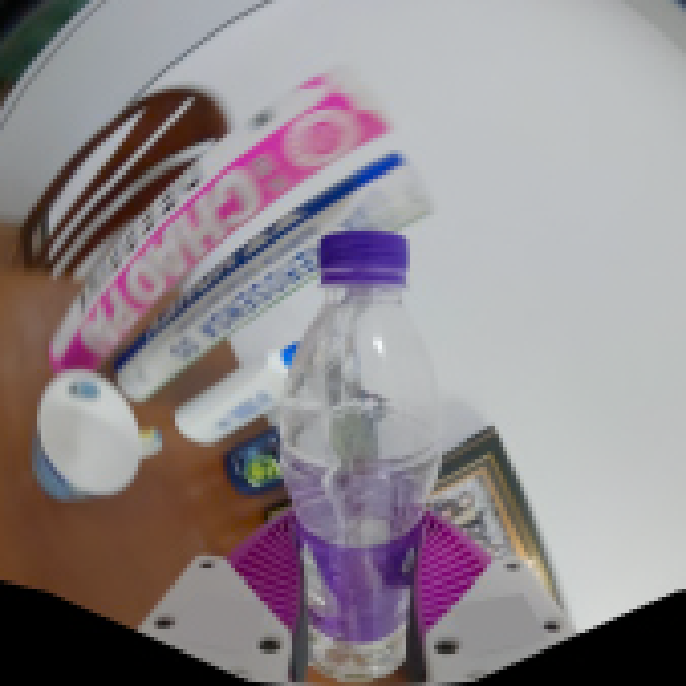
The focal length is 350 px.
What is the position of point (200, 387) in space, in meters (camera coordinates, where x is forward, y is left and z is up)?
(0.504, 0.216, -0.064)

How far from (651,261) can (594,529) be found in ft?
1.72

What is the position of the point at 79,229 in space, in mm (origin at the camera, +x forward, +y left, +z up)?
(557, 559, 252)

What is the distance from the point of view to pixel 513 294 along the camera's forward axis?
0.51m

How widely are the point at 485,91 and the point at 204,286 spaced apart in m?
0.60

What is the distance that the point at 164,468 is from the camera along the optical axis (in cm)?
36.4

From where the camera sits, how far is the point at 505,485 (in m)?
0.47

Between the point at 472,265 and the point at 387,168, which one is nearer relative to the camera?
the point at 387,168

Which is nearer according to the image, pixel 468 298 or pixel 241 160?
pixel 241 160

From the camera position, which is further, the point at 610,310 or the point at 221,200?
the point at 610,310

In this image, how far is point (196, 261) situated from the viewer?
25.5cm

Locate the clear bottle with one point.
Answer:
[355, 428]

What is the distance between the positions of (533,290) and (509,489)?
1.036 feet

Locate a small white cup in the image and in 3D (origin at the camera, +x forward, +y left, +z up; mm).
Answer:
(91, 436), at (230, 211, -71)

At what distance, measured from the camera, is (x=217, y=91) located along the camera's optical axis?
0.61 m

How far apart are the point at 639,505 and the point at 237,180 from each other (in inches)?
32.24

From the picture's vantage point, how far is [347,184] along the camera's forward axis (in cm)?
27.8

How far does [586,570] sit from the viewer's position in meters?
0.48

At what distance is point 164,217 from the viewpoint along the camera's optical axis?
0.22 metres

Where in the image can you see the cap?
(363, 269)
